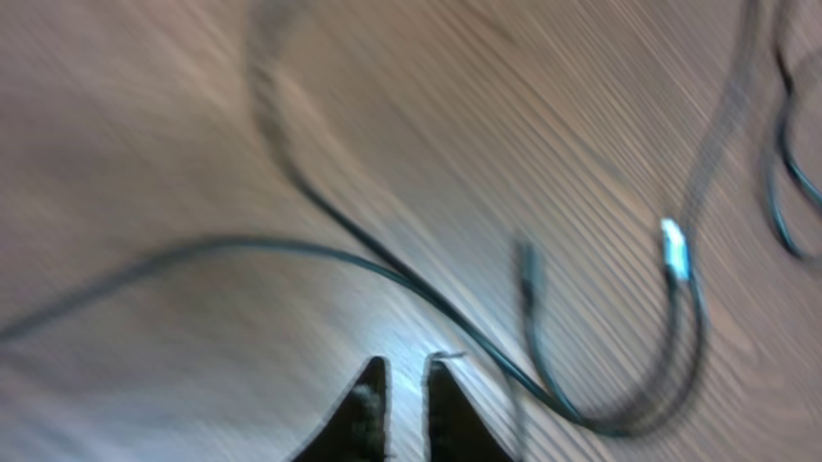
Input: Forward distance along the gripper's pointing direction, fingertips to the silver-tipped connector at (x=674, y=244), in inches?
Output: 6.4 inches
Input: hmm, the silver-tipped connector at (x=674, y=244)... left of my hand or right?
Output: right
